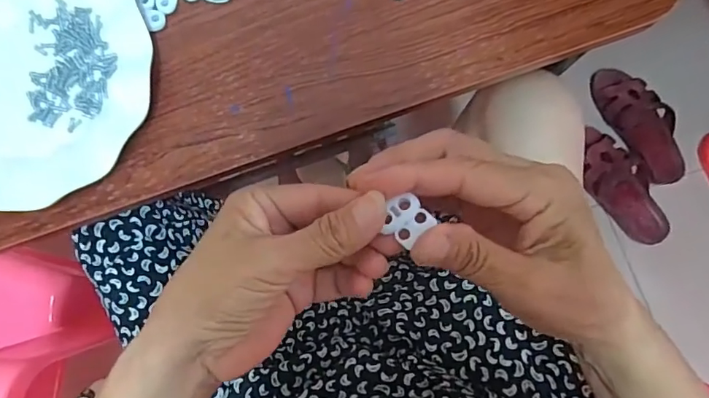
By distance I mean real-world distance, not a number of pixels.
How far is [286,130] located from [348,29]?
8.6 centimetres

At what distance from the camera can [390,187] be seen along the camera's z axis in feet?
0.730

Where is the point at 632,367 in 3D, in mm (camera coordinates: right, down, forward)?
(135, 84, 256)

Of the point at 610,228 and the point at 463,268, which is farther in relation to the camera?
the point at 610,228

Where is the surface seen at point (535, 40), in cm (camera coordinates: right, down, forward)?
(12.4, -11.0, 36.9)

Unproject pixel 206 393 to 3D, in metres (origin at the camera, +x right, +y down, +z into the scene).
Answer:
(-0.072, 0.094, 0.222)

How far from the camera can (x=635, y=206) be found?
88.6 cm

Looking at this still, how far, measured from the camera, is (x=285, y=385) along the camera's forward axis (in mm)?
417

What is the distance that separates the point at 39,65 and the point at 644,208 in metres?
0.903

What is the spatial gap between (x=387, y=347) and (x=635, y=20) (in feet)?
1.076

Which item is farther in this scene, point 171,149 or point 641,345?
point 171,149

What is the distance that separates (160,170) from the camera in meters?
0.329

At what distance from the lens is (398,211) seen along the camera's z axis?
0.227 metres

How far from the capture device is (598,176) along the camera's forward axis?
2.894 ft

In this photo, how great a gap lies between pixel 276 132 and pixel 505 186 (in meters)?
0.180

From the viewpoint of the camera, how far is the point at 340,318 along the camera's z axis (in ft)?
1.621

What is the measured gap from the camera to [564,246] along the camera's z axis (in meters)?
0.226

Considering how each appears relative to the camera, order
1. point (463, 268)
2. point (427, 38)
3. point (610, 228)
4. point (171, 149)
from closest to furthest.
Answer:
point (463, 268) < point (171, 149) < point (427, 38) < point (610, 228)

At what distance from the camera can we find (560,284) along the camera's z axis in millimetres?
225

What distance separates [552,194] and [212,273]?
150mm

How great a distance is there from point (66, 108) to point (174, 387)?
23.1 centimetres

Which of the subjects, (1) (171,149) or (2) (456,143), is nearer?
(2) (456,143)

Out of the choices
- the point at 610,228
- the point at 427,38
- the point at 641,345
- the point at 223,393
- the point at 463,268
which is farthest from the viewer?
the point at 610,228
